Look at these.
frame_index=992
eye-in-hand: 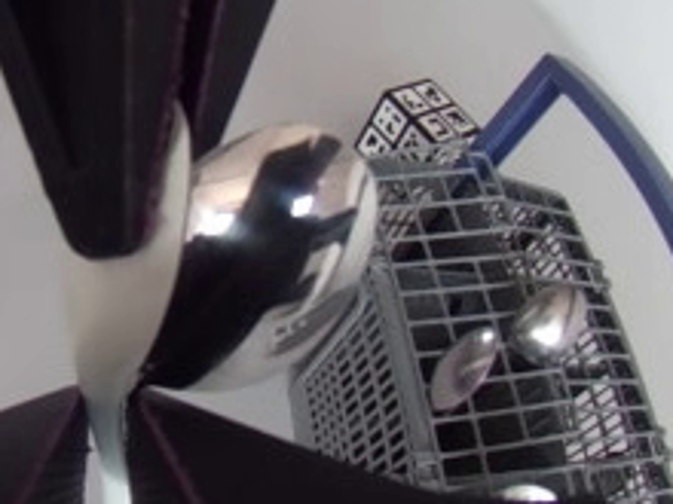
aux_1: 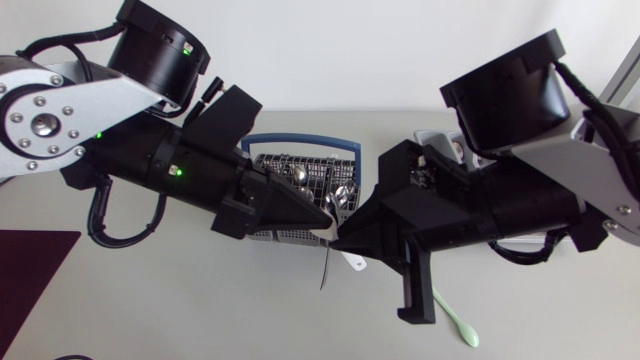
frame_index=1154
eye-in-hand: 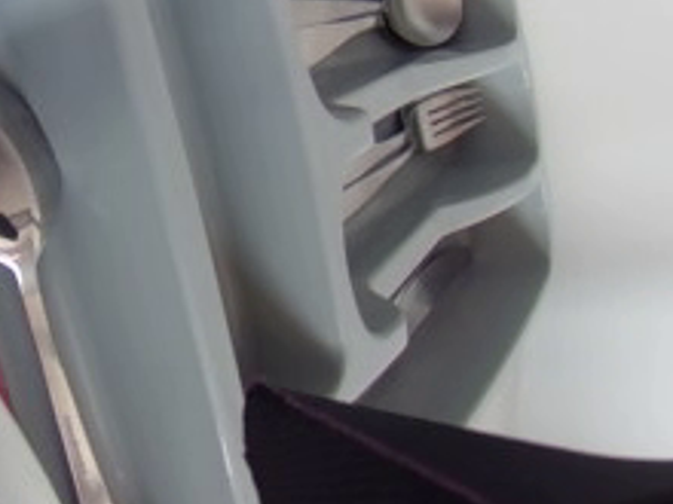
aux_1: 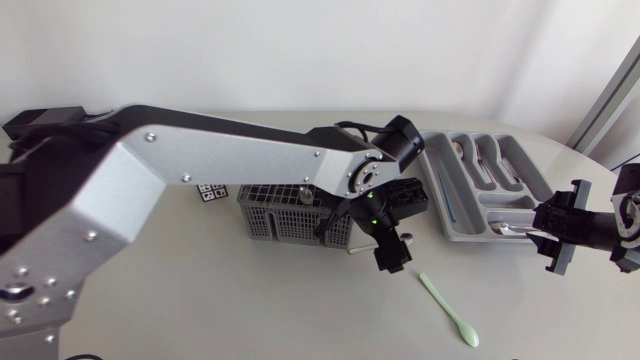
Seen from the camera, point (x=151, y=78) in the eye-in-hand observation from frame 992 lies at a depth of 7.3 cm.
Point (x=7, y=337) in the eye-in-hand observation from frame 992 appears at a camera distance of 32.9 cm.
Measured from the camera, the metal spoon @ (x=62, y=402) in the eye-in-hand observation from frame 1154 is 15.2 cm away.
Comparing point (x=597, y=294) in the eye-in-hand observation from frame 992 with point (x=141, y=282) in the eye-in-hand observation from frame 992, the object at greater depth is point (x=597, y=294) in the eye-in-hand observation from frame 992.
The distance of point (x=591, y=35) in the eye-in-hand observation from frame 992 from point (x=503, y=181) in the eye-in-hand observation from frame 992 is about 60.8 cm.
